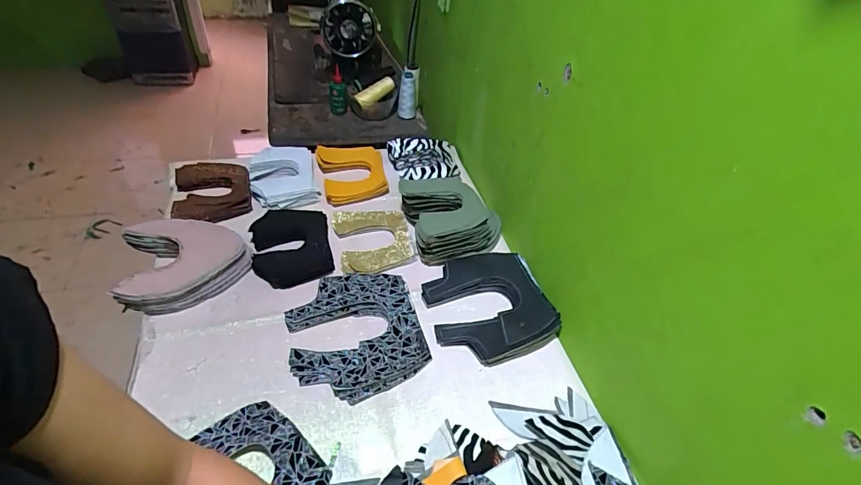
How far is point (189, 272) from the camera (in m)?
0.678
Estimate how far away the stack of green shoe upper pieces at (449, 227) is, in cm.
82.3
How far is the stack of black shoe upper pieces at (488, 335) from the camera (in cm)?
70.2
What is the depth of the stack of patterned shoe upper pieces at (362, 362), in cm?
64.8
